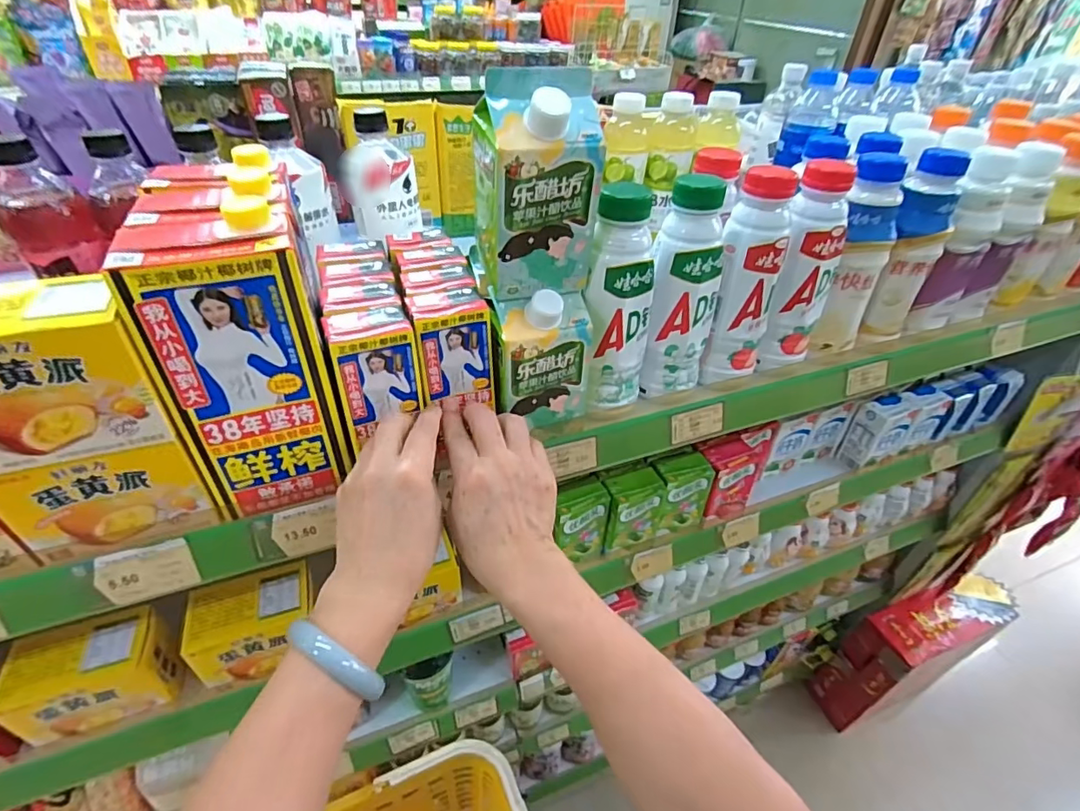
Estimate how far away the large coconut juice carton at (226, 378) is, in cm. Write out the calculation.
Edge pixels: (185, 202), (262, 514)
True size ≈ 21.7 cm
Size in pixels = √((262 − 185)² + (514 − 202)²) = 321 px
Focal length ≈ 530 px
Depth = focal length × true size ÷ size in pixels = 530 × 21.7 ÷ 321 = 35.8 cm
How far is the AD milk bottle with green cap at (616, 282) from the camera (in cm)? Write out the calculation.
Edge pixels: (633, 182), (604, 410)
True size ≈ 18.5 cm
Size in pixels = √((633 − 604)² + (410 − 182)²) = 230 px
Depth = focal length × true size ÷ size in pixels = 530 × 18.5 ÷ 230 = 42.6 cm
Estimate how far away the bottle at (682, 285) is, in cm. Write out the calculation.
Edge pixels: (697, 174), (673, 393)
True size ≈ 18.8 cm
Size in pixels = √((697 − 673)² + (393 − 174)²) = 220 px
Depth = focal length × true size ÷ size in pixels = 530 × 18.8 ÷ 220 = 45.3 cm
